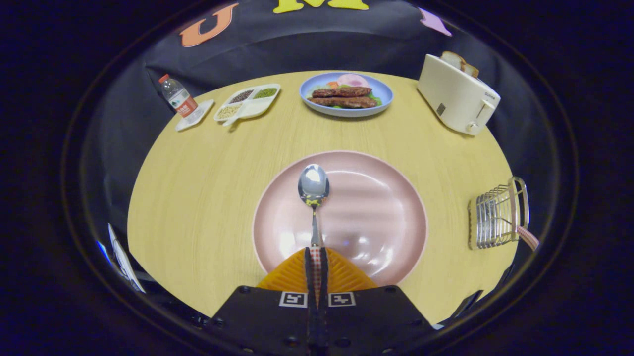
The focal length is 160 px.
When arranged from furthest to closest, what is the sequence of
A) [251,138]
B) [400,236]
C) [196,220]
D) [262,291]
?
[251,138]
[196,220]
[400,236]
[262,291]

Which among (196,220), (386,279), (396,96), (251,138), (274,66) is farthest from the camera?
(274,66)

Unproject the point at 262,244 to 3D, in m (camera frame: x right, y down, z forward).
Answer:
(-0.067, 0.083, 0.160)

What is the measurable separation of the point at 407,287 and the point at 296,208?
0.193 metres

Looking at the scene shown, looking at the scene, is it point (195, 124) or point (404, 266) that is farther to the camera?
point (195, 124)

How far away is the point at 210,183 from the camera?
22.5cm

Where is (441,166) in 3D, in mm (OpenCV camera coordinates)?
(208, -30, 220)

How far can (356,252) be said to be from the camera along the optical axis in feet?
0.535

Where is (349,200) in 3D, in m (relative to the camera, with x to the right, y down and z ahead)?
(0.035, 0.027, 0.196)

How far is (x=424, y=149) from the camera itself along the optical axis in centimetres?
23.8

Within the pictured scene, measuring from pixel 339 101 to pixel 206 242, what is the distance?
1.146ft

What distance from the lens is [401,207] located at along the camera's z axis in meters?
0.183

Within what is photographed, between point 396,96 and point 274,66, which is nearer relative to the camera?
point 396,96

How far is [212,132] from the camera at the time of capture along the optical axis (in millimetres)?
295

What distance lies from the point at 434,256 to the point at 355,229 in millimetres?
128

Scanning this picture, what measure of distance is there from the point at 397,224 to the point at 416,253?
0.169ft

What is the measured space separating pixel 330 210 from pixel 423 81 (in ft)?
1.478

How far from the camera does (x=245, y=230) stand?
0.186 m

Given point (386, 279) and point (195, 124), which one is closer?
point (386, 279)

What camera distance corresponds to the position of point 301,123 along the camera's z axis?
280 millimetres

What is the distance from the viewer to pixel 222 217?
0.195 m

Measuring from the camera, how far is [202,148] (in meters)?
0.272

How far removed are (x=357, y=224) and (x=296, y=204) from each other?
0.259ft
